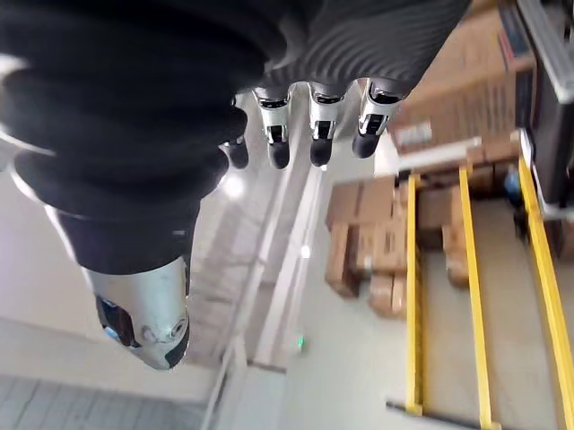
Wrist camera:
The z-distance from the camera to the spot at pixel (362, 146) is 193 millimeters.
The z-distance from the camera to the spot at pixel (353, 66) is 75 millimeters.
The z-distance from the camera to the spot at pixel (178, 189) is 63 millimeters.
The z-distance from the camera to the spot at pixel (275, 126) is 162 millimeters.
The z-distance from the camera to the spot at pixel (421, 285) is 1713 millimeters.
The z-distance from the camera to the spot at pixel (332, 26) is 59 millimeters.
